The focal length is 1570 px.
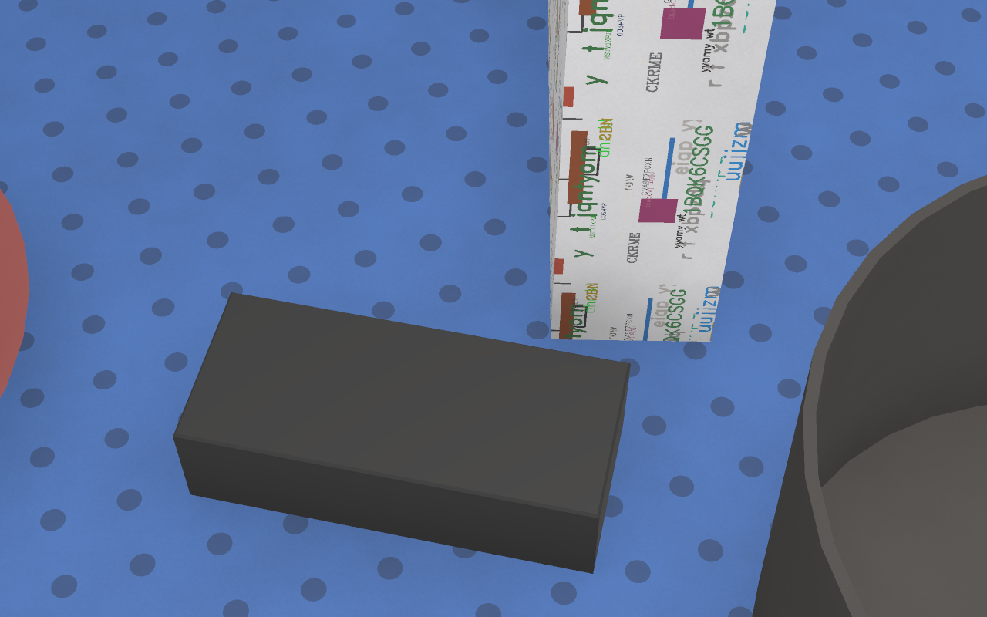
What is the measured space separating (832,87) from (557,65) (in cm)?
15.0

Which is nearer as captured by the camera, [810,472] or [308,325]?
[810,472]

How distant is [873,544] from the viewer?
0.46 meters

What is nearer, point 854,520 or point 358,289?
point 854,520

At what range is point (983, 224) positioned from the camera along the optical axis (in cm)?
41.4

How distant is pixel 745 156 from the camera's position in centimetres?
43.9

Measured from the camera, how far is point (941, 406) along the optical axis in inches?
19.13

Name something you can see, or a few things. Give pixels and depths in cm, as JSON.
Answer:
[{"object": "box", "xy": [405, 430], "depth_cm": 45.0}]

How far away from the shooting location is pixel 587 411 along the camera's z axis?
17.86 inches

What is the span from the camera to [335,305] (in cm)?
52.0

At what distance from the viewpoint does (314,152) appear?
0.56 metres

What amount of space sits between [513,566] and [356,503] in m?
0.05

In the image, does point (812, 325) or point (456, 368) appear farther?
point (812, 325)

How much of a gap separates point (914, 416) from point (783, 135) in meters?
0.13

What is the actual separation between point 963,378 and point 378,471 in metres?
0.18

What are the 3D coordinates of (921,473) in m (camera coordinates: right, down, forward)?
(0.130, 0.050, 0.477)

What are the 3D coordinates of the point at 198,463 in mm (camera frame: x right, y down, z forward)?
(-86, 45, 459)

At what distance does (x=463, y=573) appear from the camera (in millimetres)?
461
